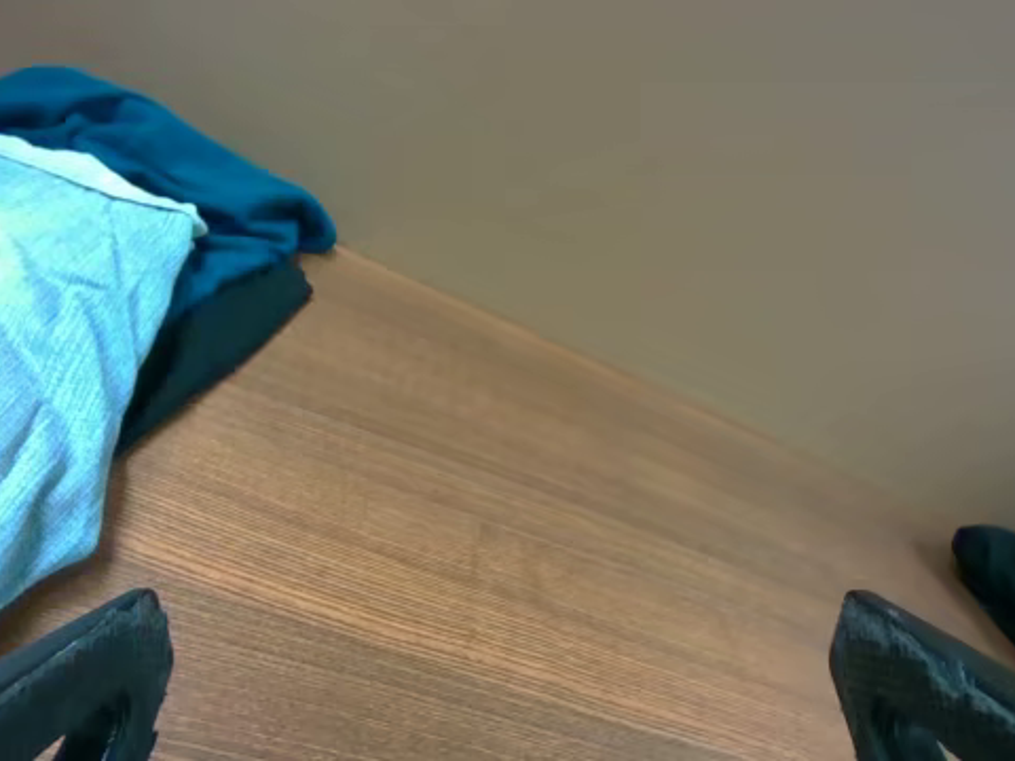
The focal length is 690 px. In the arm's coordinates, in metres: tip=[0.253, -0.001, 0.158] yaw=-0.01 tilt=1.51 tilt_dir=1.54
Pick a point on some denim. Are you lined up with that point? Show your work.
Denim: at (9, 254)
Where the gripper would land if it went straight down: below the image
Offset right in the image ≈ -0.188 m
Offset up in the image ≈ 0.227 m
Image right, in the arm's axes = (cos(yaw), sin(yaw)) = (cos(-0.01), sin(-0.01)) = (1.000, -0.010)
Image up, in the arm's axes = (-sin(yaw), cos(yaw)) = (0.010, 1.000)
Move = offset right × image right + offset up × image up = -0.188 × (1.000, -0.010) + 0.227 × (0.010, 1.000) = (-0.186, 0.229) m
Target = tip + move = (0.253, -0.001) + (-0.186, 0.229) = (0.067, 0.228) m
Length of the move = √((-0.186)² + 0.229²) = 0.295 m
Lined up (within 0.02 m)? 0.295 ≥ 0.02, so no
